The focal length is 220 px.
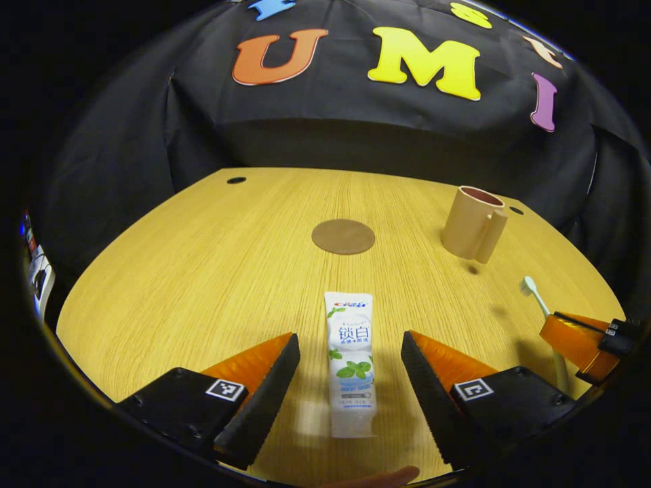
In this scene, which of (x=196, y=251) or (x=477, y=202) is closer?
(x=477, y=202)

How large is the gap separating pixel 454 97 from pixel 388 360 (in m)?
0.701

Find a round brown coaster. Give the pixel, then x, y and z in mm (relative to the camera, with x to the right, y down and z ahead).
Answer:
(343, 236), at (26, -12, 313)

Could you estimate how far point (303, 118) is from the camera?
490 mm

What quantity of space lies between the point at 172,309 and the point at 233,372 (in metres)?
0.157

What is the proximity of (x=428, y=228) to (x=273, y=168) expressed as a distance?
478mm

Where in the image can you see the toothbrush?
[533, 291]

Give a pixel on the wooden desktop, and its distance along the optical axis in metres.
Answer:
(207, 271), 0.241 metres

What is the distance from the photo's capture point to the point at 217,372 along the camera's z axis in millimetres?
85

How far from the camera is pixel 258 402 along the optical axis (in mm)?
68

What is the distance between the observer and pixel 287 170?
1.930ft

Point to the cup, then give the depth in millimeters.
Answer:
[473,224], 233 millimeters

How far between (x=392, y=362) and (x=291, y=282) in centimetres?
14.0

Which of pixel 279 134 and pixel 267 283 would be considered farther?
pixel 279 134

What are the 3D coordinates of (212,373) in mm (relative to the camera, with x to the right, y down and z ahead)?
(-62, 75, 83)

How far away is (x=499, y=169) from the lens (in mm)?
494

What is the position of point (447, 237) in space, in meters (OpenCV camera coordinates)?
(0.180, -0.012, 0.283)

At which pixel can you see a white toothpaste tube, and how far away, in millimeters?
(350, 362), 143 millimeters

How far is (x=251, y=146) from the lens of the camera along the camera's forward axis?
54.5 cm

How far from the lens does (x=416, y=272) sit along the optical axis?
0.249 metres

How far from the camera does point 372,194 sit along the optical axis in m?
0.460

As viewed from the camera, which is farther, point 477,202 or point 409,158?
point 409,158
